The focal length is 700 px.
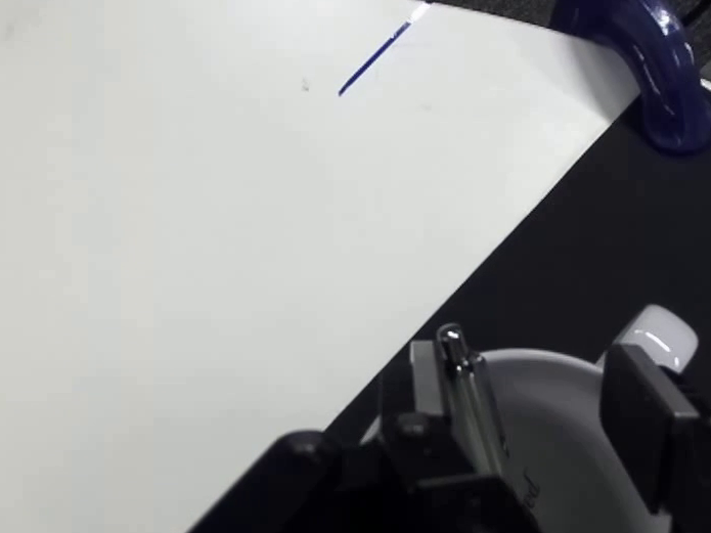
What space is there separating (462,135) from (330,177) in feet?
0.200

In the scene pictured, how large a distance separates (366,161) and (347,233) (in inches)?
1.40

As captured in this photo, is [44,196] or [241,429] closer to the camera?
[241,429]

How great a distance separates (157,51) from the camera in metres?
0.347

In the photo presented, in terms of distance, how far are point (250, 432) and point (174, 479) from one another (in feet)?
0.112

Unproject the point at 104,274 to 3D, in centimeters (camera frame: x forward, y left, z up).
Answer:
(30.8, 10.8, -0.4)

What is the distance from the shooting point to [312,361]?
28.3 centimetres

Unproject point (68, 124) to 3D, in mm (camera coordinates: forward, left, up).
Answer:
(338, 134, 66)

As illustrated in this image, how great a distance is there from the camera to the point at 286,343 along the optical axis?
0.941ft

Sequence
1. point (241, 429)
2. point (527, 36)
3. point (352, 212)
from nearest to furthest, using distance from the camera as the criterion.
point (241, 429) < point (352, 212) < point (527, 36)

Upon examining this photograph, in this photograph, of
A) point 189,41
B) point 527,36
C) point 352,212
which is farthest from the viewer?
point 189,41

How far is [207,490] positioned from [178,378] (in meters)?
0.047

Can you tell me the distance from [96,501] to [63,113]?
18.0 centimetres

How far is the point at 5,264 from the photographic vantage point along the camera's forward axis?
1.035ft

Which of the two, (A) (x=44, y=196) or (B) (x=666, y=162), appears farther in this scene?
(A) (x=44, y=196)

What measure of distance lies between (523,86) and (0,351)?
0.832ft

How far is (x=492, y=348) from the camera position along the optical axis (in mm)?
274

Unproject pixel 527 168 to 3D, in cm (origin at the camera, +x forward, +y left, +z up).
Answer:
(30.1, -7.4, 4.2)

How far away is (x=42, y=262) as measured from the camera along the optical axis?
314 mm

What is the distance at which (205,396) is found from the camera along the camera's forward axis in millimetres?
283

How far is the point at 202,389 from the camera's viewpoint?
284 mm

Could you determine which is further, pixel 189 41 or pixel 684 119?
pixel 189 41

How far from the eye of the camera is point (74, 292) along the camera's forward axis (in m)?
0.307
